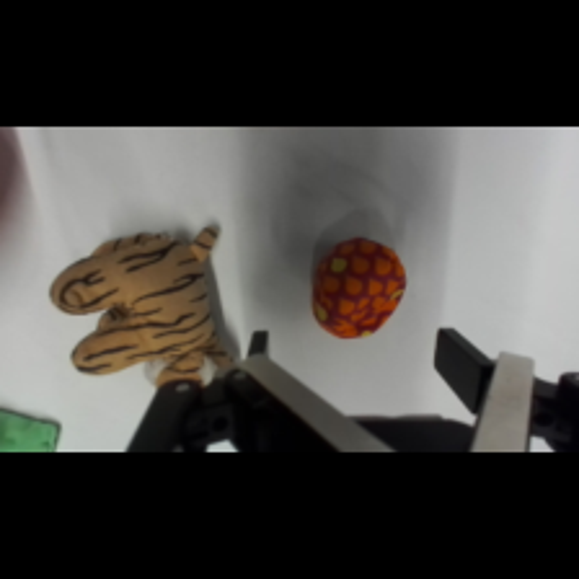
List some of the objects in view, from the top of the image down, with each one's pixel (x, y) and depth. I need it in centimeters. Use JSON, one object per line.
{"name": "orange patterned ball", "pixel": [360, 283], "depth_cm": 18.3}
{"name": "tiger plush toy", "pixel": [151, 290], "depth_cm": 18.2}

